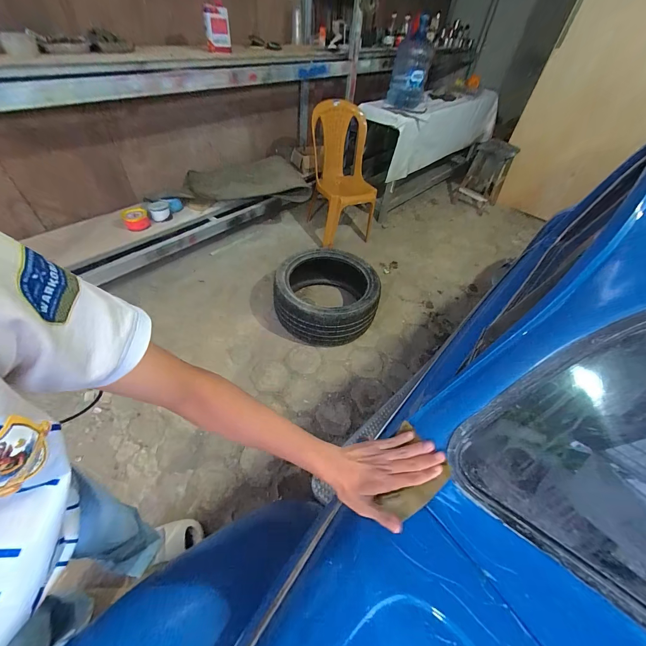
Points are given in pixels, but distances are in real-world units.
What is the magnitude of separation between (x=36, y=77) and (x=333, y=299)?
1689 mm

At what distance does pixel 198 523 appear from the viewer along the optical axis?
1.082 m

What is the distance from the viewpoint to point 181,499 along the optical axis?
1135 millimetres

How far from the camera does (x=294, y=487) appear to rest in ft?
3.931

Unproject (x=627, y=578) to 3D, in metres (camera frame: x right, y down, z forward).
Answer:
(0.357, 0.299, 0.343)

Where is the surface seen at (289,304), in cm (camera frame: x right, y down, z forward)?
(-17.9, -9.5, 154.5)

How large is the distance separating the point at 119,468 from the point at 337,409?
975mm

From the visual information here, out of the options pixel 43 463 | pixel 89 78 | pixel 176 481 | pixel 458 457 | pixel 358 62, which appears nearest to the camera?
pixel 43 463

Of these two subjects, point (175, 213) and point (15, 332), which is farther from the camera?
point (175, 213)

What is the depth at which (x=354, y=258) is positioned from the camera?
1.799 meters

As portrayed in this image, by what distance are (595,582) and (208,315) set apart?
6.573 ft

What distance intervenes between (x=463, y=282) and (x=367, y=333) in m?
0.999

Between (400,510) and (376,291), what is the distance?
1.286 m

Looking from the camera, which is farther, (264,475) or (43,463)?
(264,475)

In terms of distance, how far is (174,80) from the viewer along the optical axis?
4.942 feet

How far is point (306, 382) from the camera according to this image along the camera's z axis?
1508 mm

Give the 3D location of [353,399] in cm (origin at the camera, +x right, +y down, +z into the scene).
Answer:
(14.9, 37.8, 145.3)

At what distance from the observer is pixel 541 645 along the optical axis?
0.329 m

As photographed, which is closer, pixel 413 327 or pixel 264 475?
pixel 264 475

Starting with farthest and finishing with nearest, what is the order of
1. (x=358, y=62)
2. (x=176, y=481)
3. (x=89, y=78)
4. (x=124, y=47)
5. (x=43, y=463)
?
(x=358, y=62) → (x=124, y=47) → (x=89, y=78) → (x=176, y=481) → (x=43, y=463)

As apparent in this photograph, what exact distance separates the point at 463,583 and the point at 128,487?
4.371 ft

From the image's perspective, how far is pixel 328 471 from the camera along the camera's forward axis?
441mm

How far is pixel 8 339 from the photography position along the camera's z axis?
18.3 cm
